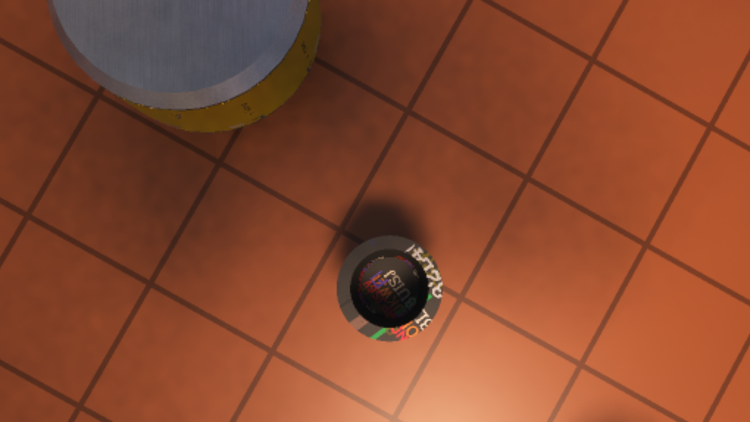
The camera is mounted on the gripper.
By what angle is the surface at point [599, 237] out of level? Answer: 0 degrees
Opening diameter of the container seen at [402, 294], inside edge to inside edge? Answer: 26 mm
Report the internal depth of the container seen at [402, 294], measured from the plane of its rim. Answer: 27 mm
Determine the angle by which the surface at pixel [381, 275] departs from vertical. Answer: 90 degrees
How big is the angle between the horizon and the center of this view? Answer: 83 degrees
